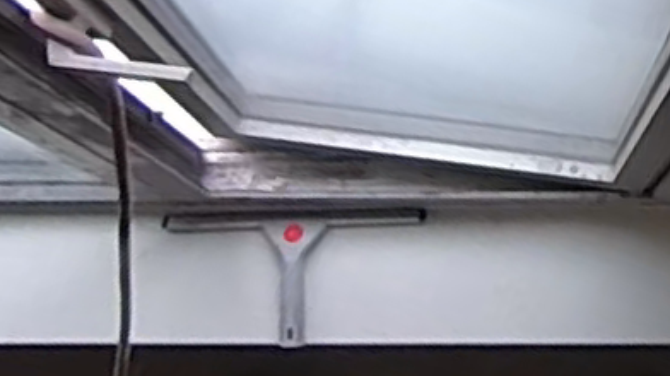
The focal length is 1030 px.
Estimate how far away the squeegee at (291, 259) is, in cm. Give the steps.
Opposite edges: (161, 226), (425, 221)
Physical size ≈ 36.4 cm
Size in pixels = √((425 − 161)² + (226 − 221)²) = 264 px
Depth = focal length × physical size / size in pixels = 1030 × 36.4 / 264 = 142.0 cm
